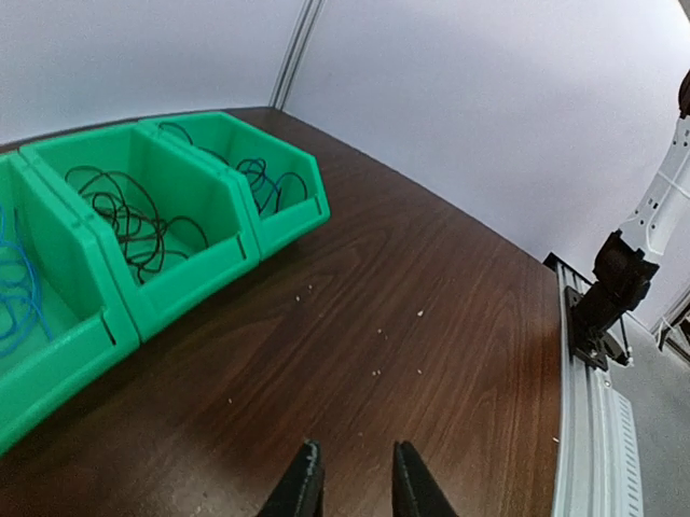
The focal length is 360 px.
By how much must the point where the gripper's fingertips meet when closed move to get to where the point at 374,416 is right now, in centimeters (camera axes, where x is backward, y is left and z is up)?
(-14.6, -1.3, -5.0)

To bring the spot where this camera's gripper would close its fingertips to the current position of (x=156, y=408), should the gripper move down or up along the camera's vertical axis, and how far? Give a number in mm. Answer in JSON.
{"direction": "down", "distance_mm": 29}

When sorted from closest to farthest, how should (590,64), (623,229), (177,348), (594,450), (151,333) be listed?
(151,333)
(177,348)
(594,450)
(623,229)
(590,64)

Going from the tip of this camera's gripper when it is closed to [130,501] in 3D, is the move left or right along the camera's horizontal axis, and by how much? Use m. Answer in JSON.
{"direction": "left", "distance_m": 0.114}

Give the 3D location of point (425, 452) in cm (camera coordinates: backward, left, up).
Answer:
(-22.7, -4.9, -12.8)

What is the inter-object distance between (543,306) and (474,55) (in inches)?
18.74

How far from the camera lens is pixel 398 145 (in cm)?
72.8

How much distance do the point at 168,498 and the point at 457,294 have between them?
353 millimetres

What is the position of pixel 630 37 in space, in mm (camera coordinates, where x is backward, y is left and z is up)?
(-429, -497, 418)

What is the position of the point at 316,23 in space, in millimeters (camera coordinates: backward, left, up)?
(-696, 86, 562)

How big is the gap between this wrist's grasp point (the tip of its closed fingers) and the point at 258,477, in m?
0.117

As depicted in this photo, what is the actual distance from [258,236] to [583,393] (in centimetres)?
38.7

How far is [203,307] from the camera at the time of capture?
256 mm

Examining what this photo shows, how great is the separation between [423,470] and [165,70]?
0.666 metres

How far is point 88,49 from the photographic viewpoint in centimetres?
35.5

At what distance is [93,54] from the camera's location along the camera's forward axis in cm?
36.7

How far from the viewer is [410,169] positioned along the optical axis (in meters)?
0.736

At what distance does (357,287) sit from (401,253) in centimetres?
10.7

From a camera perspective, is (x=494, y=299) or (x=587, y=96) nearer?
(x=494, y=299)

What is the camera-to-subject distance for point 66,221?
0.507 feet

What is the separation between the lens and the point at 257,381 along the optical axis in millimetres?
226

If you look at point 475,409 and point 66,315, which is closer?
point 66,315

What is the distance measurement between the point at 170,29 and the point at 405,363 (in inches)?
23.82

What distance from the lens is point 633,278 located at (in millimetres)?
374

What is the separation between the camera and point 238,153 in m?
0.378

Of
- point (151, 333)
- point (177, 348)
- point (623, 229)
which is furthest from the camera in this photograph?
point (623, 229)
